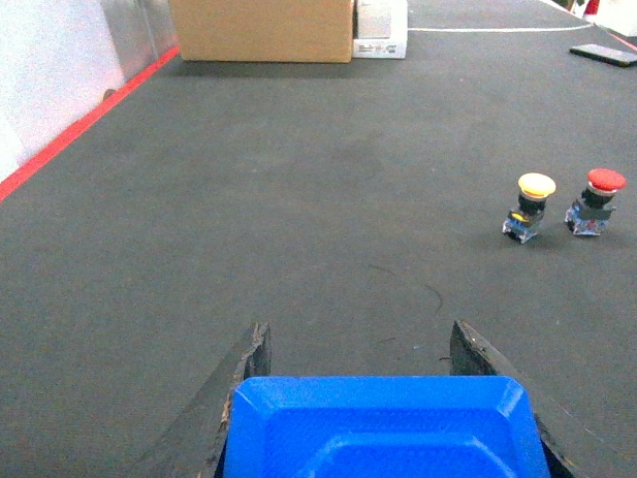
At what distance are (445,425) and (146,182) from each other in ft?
2.25

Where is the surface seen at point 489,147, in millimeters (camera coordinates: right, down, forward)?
(297, -160, 722)

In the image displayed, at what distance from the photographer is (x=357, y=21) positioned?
3.566 feet

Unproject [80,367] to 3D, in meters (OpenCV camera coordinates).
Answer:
(-0.229, 0.124, 0.401)

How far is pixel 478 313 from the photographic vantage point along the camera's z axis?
0.43 metres

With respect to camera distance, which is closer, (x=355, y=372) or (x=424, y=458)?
(x=424, y=458)

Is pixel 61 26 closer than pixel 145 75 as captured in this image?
Yes

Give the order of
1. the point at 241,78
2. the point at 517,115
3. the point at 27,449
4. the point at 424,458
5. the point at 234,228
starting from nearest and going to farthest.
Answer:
the point at 424,458
the point at 27,449
the point at 234,228
the point at 517,115
the point at 241,78

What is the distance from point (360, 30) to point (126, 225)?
32.70 inches

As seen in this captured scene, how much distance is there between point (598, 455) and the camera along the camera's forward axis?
2.40 inches

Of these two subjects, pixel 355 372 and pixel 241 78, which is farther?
pixel 241 78

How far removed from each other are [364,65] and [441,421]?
1.13m

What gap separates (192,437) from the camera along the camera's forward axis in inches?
2.46

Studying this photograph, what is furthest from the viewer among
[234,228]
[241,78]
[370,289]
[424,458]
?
[241,78]

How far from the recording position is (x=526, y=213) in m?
0.49

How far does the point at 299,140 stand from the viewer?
0.76 metres

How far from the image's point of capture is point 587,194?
1.620 ft

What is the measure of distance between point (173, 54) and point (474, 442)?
4.460 feet

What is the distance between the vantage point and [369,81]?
0.99 metres

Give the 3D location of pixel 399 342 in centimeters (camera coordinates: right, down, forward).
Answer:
(7.9, 10.2, 40.8)

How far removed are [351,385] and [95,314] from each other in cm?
46.2

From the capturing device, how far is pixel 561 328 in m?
0.41

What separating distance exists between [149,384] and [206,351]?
0.06 meters
